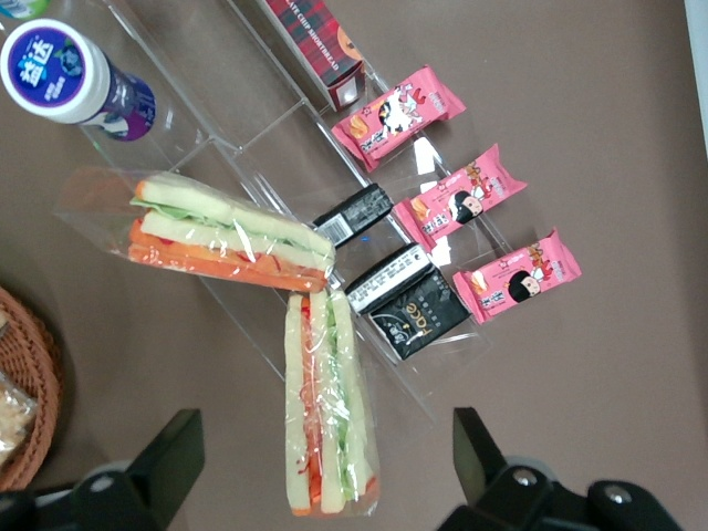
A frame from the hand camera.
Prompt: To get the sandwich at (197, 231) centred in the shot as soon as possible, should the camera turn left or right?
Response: left

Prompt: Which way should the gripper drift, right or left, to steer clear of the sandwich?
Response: right

